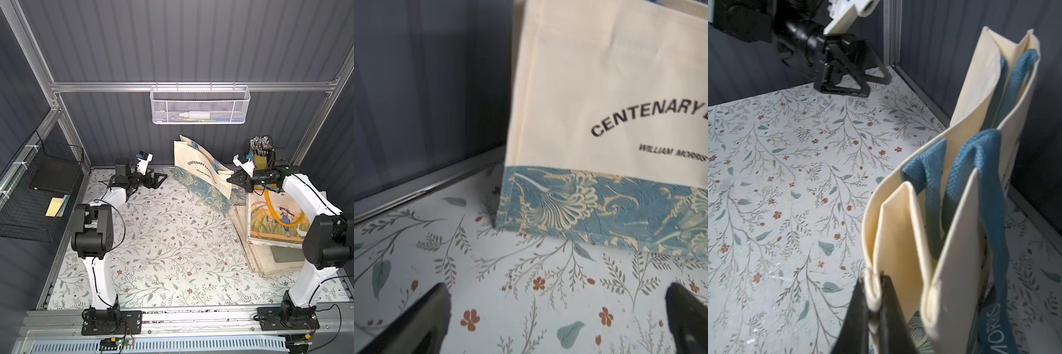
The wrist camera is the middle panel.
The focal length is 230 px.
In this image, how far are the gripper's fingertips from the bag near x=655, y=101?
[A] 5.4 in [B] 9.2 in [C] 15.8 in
A
